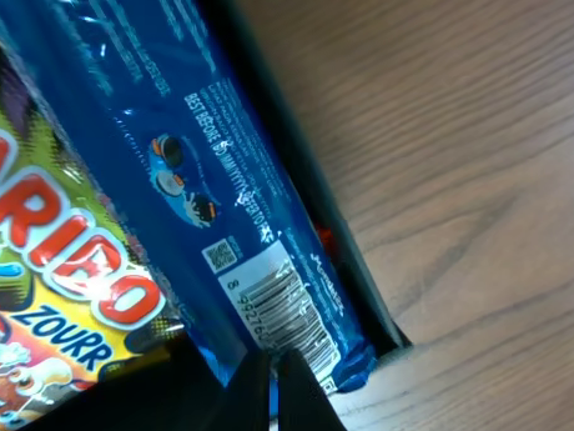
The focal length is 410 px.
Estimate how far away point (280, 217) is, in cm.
9.5
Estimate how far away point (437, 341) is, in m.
0.22
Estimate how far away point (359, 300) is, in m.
0.17
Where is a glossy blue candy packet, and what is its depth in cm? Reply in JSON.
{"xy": [125, 68], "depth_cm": 7.9}
